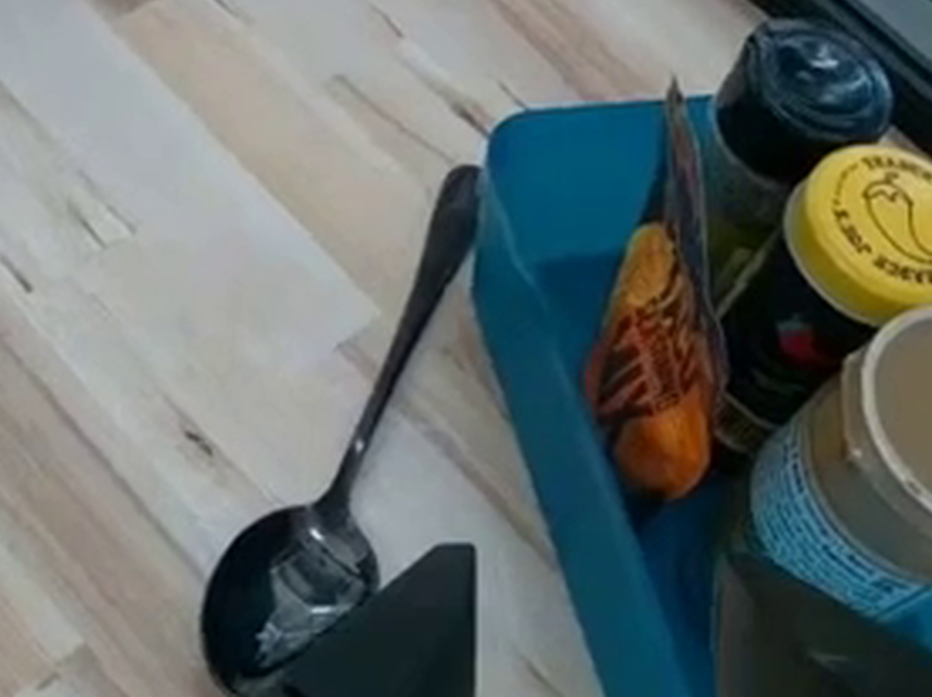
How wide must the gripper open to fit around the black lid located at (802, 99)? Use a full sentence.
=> Measured across, the black lid located at (802, 99) comes to 43 mm.
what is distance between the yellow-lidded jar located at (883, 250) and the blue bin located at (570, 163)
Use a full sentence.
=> distance from the yellow-lidded jar located at (883, 250) to the blue bin located at (570, 163) is roughly 108 mm
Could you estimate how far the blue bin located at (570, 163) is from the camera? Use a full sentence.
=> The blue bin located at (570, 163) is at a depth of 336 mm.
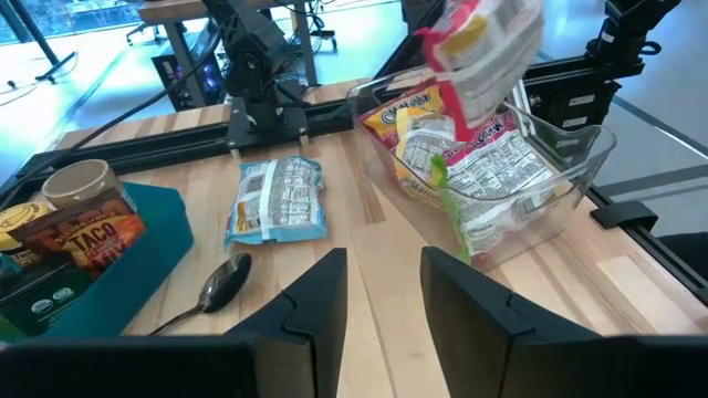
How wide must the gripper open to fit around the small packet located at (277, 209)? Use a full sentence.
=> Measured across, the small packet located at (277, 209) comes to 98 mm.
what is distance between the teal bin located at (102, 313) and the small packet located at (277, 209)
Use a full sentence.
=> distance from the teal bin located at (102, 313) to the small packet located at (277, 209) is roughly 184 mm
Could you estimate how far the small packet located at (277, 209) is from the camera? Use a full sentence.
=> The small packet located at (277, 209) is at a depth of 394 mm.
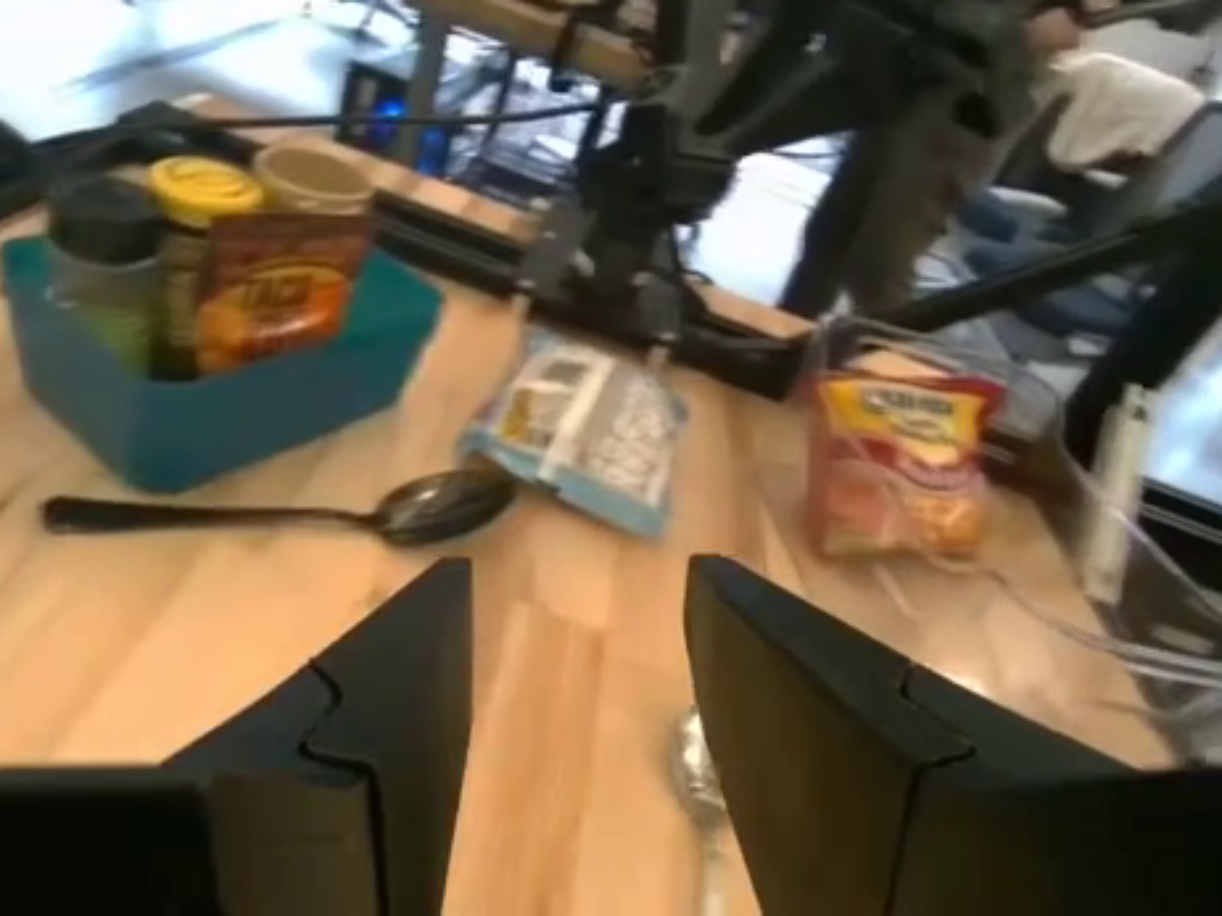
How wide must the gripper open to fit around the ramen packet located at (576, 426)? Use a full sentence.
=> Measured across, the ramen packet located at (576, 426) comes to 103 mm.
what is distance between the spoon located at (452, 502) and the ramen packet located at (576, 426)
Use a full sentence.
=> distance from the spoon located at (452, 502) to the ramen packet located at (576, 426) is roughly 92 mm
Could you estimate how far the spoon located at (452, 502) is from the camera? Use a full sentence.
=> The spoon located at (452, 502) is at a depth of 396 mm.
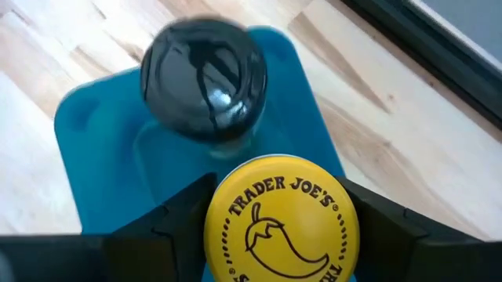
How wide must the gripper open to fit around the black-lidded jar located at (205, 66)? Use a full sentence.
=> Measured across, the black-lidded jar located at (205, 66) comes to 43 mm.
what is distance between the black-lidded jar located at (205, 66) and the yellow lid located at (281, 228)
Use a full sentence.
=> distance from the black-lidded jar located at (205, 66) to the yellow lid located at (281, 228) is roughly 56 mm
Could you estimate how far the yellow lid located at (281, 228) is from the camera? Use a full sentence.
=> The yellow lid located at (281, 228) is at a depth of 73 mm.
